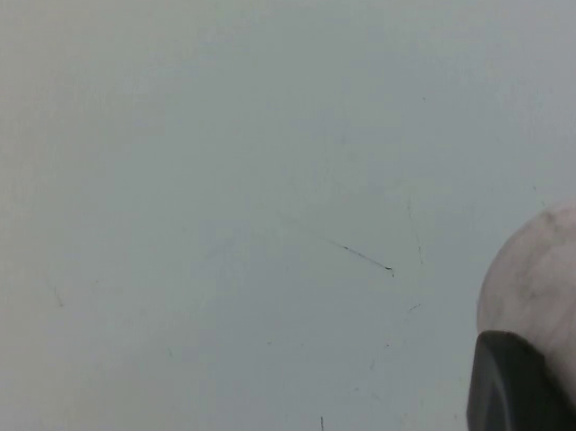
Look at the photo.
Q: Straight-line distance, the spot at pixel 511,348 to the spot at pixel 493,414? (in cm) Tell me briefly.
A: 1.1 cm
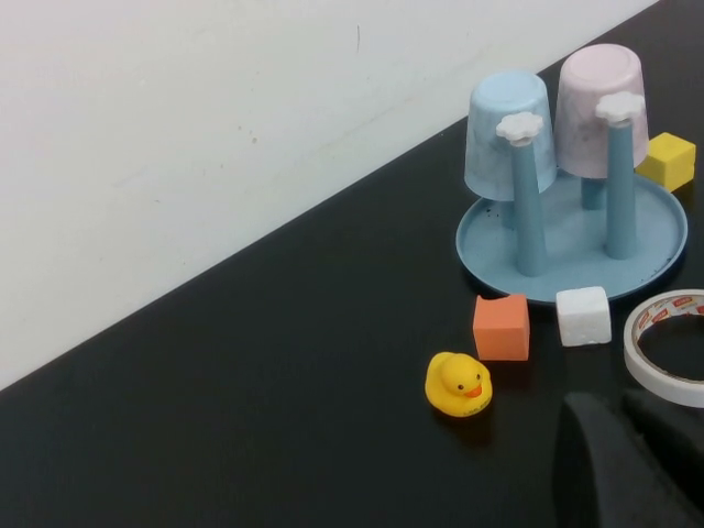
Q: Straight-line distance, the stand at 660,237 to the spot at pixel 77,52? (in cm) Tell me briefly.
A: 53.1 cm
